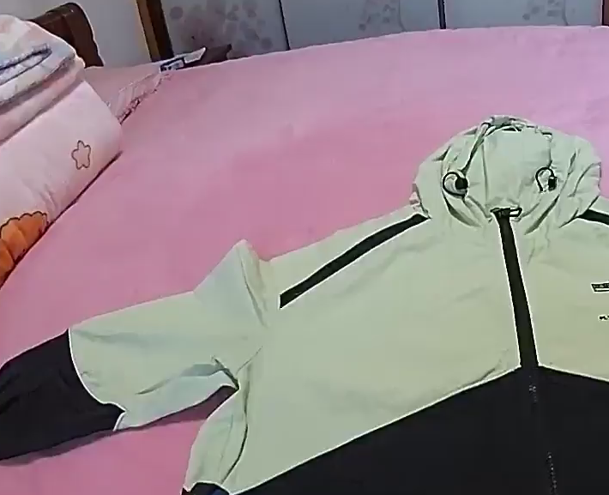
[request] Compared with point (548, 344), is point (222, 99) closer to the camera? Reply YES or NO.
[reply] NO
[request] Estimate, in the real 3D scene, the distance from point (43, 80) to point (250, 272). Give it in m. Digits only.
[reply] 0.751
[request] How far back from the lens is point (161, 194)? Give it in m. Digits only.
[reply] 0.948
